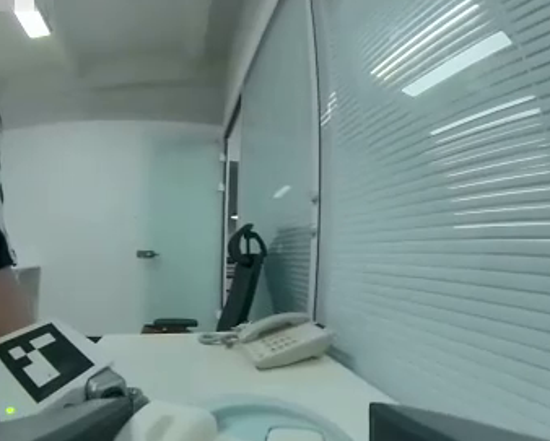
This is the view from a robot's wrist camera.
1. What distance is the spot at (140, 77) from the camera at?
268.6 cm
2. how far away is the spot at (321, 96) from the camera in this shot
79.6 cm
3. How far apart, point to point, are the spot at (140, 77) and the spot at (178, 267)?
240.1 cm
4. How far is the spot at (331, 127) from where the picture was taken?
73.9 cm
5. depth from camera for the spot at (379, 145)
54.9 cm
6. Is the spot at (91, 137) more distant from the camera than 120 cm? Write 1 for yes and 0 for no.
1
